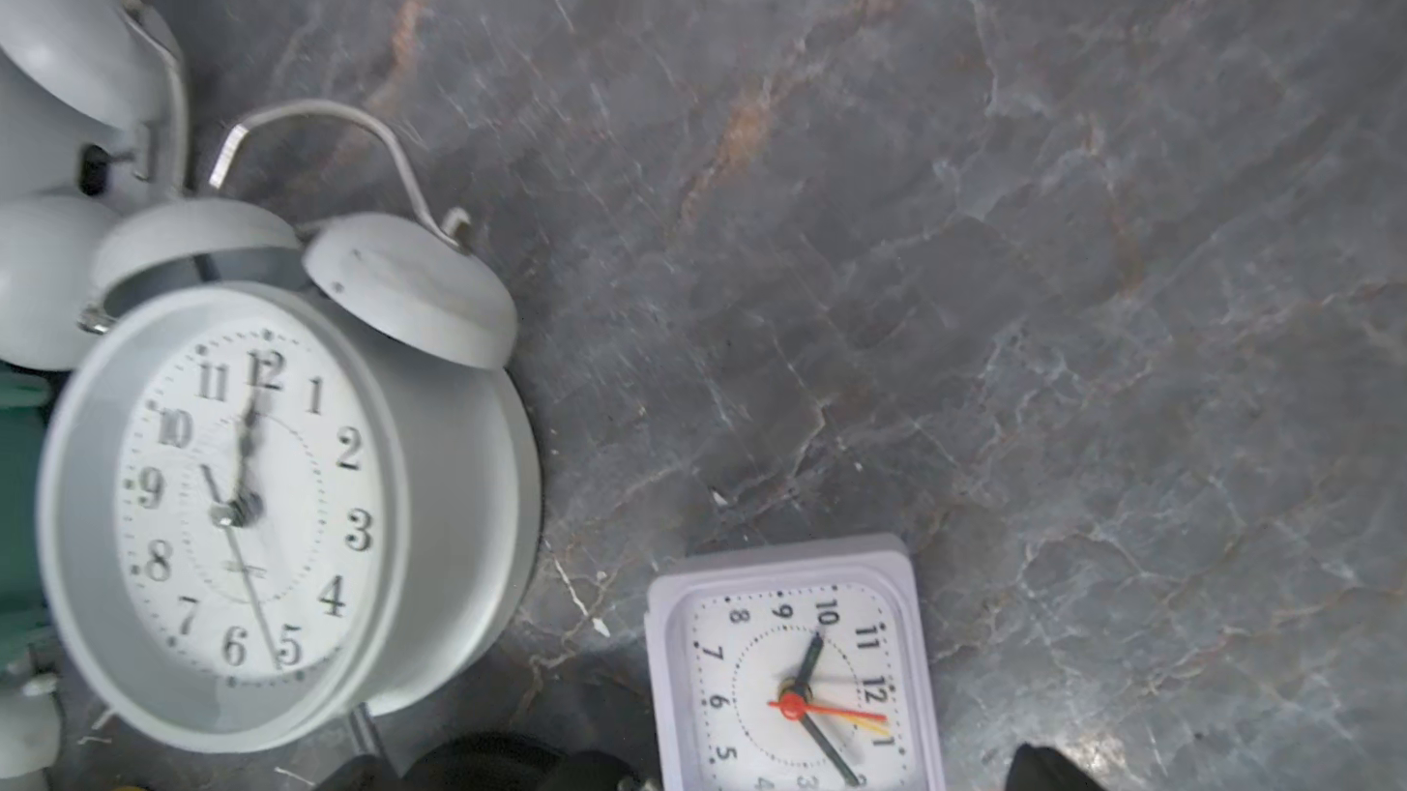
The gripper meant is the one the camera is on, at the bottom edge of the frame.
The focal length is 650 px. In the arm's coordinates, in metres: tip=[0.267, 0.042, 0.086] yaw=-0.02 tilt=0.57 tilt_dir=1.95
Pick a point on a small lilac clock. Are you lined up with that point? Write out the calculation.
Small lilac clock: at (793, 699)
Going straight down, the gripper lands at: (764, 666)
Error right in the image ≈ 0.007 m
Error up in the image ≈ -0.004 m
Image right, in the arm's axes = (cos(yaw), sin(yaw)) = (cos(-0.02), sin(-0.02)) = (1.000, -0.020)
Image up, in the arm's axes = (-sin(yaw), cos(yaw)) = (0.020, 1.000)
Move = error right × image right + error up × image up = 0.007 × (1.000, -0.020) + (-0.004) × (0.020, 1.000) = (0.007, -0.004) m
Goal = tip + move = (0.267, 0.042) + (0.007, -0.004) = (0.274, 0.038) m
Length of the move = √(0.007² + (-0.004)²) = 0.008 m
Lined up (within 0.02 m)? 0.008 < 0.02, so yes
